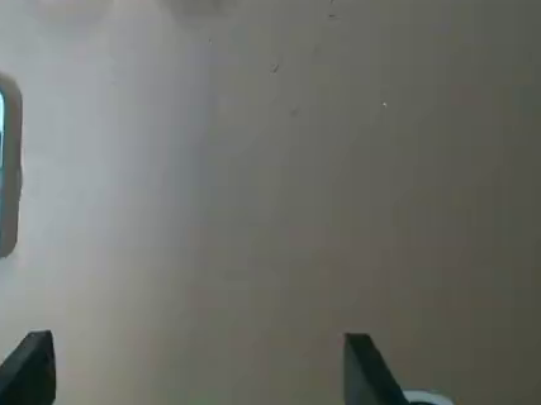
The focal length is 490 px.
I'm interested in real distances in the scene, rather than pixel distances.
the spot at column 411, row 3 to the spot at column 217, row 85 dist:
238 millimetres
the spot at column 393, row 158 distance from viewpoint:
593 millimetres
camera range to the spot at column 197, row 138:
587 millimetres
the spot at column 266, row 190 depth value:
603 millimetres
